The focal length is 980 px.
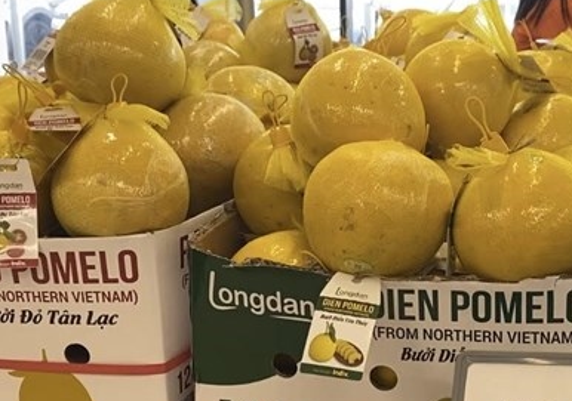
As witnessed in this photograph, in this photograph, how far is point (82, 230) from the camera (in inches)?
41.1

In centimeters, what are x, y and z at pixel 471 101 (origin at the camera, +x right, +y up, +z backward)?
(20, 11, -108)

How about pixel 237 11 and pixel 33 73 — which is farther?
pixel 237 11

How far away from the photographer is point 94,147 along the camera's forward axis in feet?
3.43

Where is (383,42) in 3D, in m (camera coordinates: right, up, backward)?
(0.14, 0.23, -1.44)

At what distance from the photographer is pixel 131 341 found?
3.34ft

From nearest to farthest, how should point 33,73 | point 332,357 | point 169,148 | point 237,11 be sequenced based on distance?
point 332,357, point 169,148, point 33,73, point 237,11

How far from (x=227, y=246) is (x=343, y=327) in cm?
26

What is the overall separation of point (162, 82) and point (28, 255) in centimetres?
28

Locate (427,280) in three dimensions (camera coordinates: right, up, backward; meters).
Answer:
(0.13, -0.07, -0.91)

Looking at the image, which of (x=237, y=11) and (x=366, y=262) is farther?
(x=237, y=11)

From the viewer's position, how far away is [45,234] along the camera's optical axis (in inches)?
43.5

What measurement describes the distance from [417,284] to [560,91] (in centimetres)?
45

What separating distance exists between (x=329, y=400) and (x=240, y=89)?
555mm

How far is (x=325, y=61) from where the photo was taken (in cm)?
109

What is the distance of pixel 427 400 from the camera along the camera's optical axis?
0.94 meters

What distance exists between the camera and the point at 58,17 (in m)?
7.00

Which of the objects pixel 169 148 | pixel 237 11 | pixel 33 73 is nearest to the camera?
pixel 169 148

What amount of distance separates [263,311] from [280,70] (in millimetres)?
745

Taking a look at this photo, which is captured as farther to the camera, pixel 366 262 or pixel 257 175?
pixel 257 175

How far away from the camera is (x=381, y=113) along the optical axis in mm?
1032

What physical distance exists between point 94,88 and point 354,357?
47cm

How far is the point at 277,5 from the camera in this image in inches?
64.7
